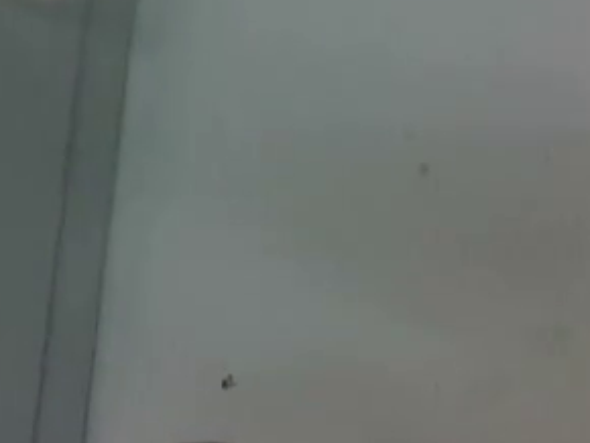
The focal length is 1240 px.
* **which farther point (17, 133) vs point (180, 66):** point (180, 66)
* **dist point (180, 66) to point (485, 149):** 7 cm
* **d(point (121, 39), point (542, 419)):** 12 cm
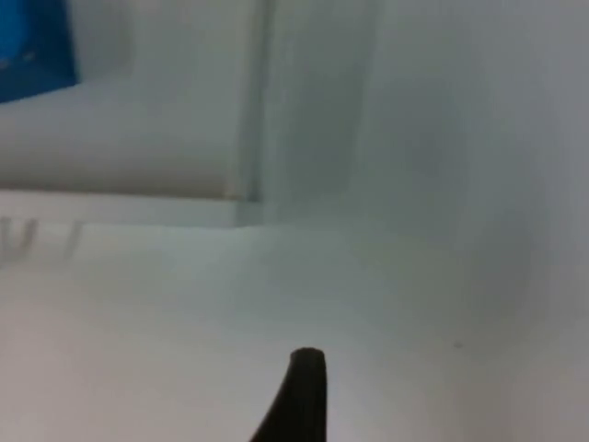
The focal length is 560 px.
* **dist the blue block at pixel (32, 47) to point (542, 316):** 28 cm
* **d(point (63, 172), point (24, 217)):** 3 cm
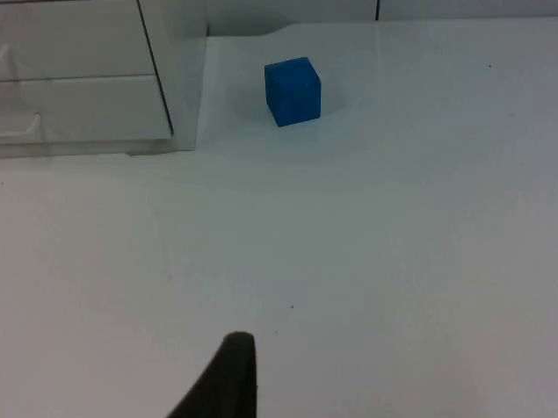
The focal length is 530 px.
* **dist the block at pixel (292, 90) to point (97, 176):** 22 cm
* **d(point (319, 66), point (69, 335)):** 42 cm
